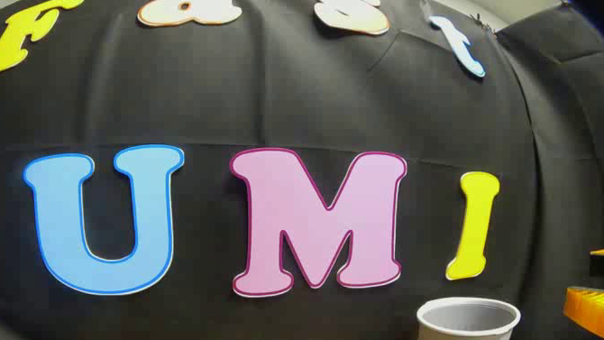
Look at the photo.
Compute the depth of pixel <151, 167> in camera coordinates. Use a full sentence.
Judging by eye, pixel <151, 167> is 42.1 cm from the camera.
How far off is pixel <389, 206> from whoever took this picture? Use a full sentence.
From where the picture was taken, pixel <389, 206> is about 53.4 cm away.
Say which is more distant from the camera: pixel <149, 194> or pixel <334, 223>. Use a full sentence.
Of the two, pixel <149, 194> and pixel <334, 223>, the farther is pixel <334, 223>.
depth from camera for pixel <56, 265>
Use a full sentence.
Pixel <56, 265> is at a depth of 34.3 cm.
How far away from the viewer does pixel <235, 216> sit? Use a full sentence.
Pixel <235, 216> sits 45.5 cm from the camera.
